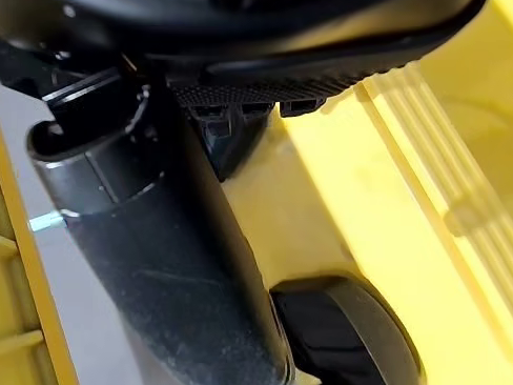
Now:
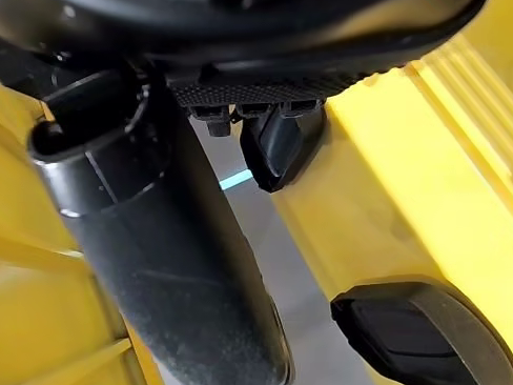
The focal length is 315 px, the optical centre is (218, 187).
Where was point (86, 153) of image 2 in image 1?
on the gripper
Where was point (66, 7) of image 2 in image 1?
on the gripper
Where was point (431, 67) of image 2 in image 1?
hidden
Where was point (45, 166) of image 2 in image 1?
on the gripper
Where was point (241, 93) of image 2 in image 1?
on the gripper
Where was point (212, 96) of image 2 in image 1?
on the gripper
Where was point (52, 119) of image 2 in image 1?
on the gripper
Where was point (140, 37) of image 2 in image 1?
on the gripper
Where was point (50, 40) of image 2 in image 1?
on the gripper
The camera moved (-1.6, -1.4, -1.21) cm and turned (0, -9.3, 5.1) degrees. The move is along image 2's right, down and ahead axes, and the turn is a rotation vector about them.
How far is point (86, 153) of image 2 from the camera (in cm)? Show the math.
In image 1: it moves with the camera, so can't triangulate
Estimated depth ~ 5.1 cm
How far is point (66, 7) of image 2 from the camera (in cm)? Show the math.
In image 1: it moves with the camera, so can't triangulate
Estimated depth ~ 4.6 cm
